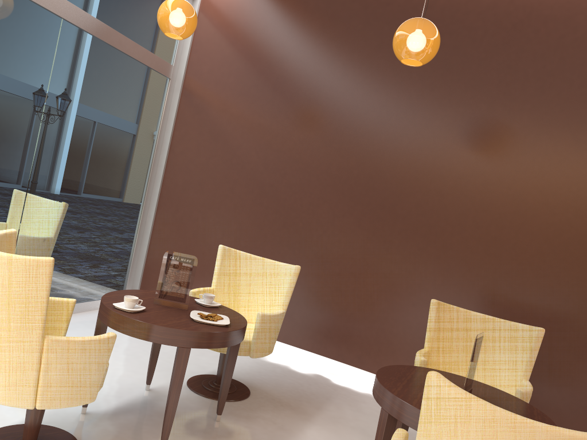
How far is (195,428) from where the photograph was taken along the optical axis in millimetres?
3074

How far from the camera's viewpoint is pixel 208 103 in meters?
5.45

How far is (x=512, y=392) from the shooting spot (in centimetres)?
328

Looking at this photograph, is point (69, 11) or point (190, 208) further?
point (190, 208)

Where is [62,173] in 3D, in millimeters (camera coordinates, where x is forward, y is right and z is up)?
(4333, -1971, 398)

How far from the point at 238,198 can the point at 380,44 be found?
2059mm

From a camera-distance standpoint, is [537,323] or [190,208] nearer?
[537,323]

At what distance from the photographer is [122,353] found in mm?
4055

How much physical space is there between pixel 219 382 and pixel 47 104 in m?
2.56

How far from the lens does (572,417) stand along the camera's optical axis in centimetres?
382

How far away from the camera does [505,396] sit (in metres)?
2.74

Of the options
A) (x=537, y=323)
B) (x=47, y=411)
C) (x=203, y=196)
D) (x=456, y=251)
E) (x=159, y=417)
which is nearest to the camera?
(x=47, y=411)

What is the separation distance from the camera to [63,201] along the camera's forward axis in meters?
4.41

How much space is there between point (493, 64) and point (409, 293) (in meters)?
2.12

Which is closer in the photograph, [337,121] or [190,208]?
[337,121]

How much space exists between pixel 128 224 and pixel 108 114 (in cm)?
119

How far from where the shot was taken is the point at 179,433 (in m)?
2.97

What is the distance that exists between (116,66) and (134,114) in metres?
0.53

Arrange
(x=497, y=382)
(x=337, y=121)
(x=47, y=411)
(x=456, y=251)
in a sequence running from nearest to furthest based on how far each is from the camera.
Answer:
(x=47, y=411), (x=497, y=382), (x=456, y=251), (x=337, y=121)

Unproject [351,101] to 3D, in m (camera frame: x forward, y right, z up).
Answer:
(4.91, 0.56, 1.14)

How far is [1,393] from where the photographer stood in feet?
7.04

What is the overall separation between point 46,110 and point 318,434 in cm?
320

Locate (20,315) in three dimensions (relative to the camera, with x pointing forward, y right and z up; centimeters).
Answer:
(209, -113, -39)
